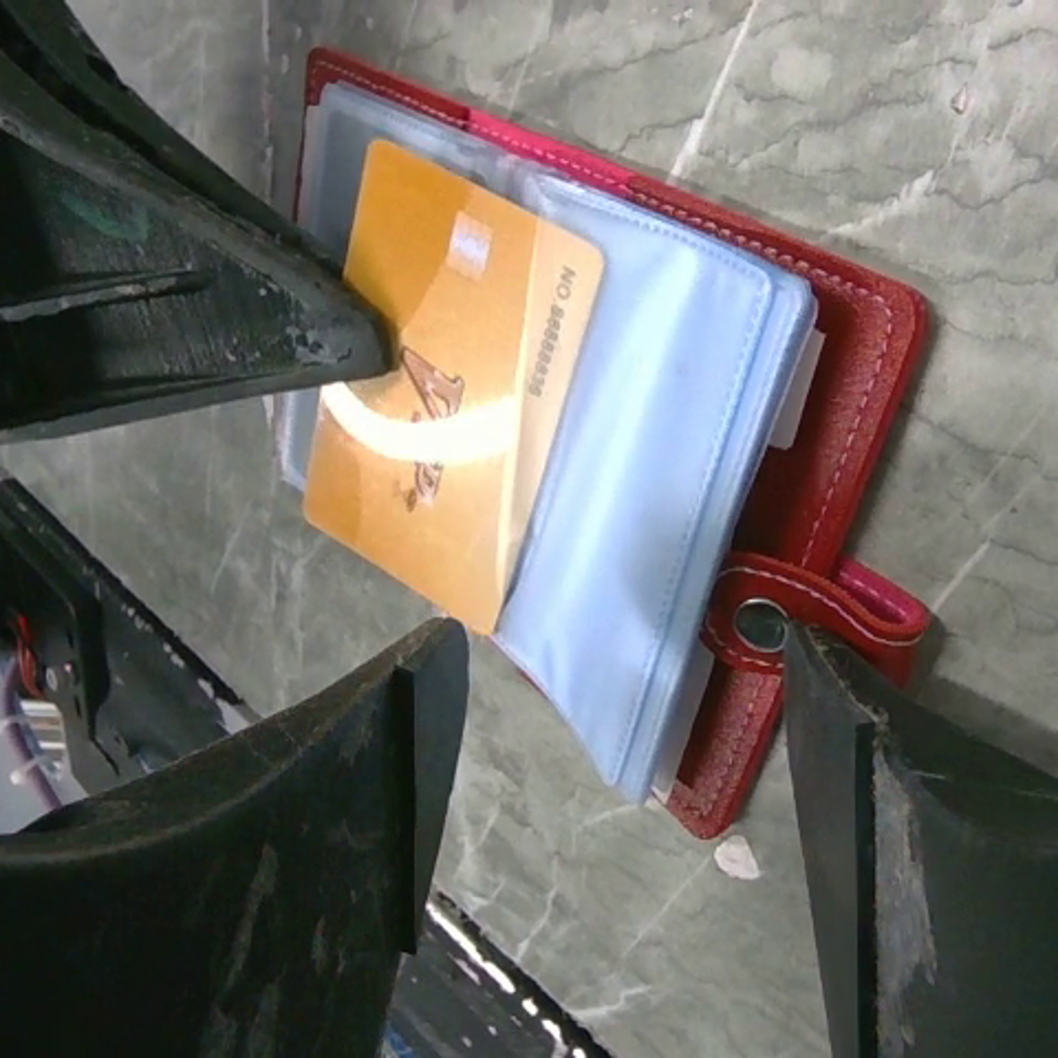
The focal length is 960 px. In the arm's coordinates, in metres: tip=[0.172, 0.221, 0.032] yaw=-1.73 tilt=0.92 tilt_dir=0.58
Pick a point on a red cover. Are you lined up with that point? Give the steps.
Red cover: pixel (790, 567)
Spot straight below the gripper: (666, 628)
Error right in the image ≈ 0.018 m
Error up in the image ≈ 0.012 m
Image right, in the arm's axes = (cos(yaw), sin(yaw)) = (cos(-1.73), sin(-1.73)) = (-0.159, -0.987)
Image up, in the arm's axes = (-sin(yaw), cos(yaw)) = (0.987, -0.159)
Move = error right × image right + error up × image up = 0.018 × (-0.159, -0.987) + 0.012 × (0.987, -0.159) = (0.009, -0.020) m
Target = tip + move = (0.172, 0.221) + (0.009, -0.020) = (0.181, 0.201) m
Length of the move = √(0.009² + (-0.020)²) = 0.022 m
Lined up (within 0.02 m)? 0.022 ≥ 0.02, so no
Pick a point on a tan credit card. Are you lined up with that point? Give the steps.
Tan credit card: pixel (477, 276)
Spot straight below the gripper: (666, 628)
Error right in the image ≈ -0.045 m
Error up in the image ≈ 0.057 m
Image right, in the arm's axes = (cos(yaw), sin(yaw)) = (cos(-1.73), sin(-1.73)) = (-0.159, -0.987)
Image up, in the arm's axes = (-sin(yaw), cos(yaw)) = (0.987, -0.159)
Move = error right × image right + error up × image up = -0.045 × (-0.159, -0.987) + 0.057 × (0.987, -0.159) = (0.063, 0.035) m
Target = tip + move = (0.172, 0.221) + (0.063, 0.035) = (0.235, 0.256) m
Length of the move = √(0.063² + 0.035²) = 0.072 m
Lined up (within 0.02 m)? 0.072 ≥ 0.02, so no
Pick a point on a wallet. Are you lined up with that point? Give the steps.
Wallet: pixel (750, 508)
Spot straight below the gripper: (666, 628)
Error right in the image ≈ 0.010 m
Error up in the image ≈ 0.021 m
Image right, in the arm's axes = (cos(yaw), sin(yaw)) = (cos(-1.73), sin(-1.73)) = (-0.159, -0.987)
Image up, in the arm's axes = (-sin(yaw), cos(yaw)) = (0.987, -0.159)
Move = error right × image right + error up × image up = 0.010 × (-0.159, -0.987) + 0.021 × (0.987, -0.159) = (0.019, -0.013) m
Target = tip + move = (0.172, 0.221) + (0.019, -0.013) = (0.191, 0.208) m
Length of the move = √(0.019² + (-0.013)²) = 0.023 m
Lined up (within 0.02 m)? 0.023 ≥ 0.02, so no
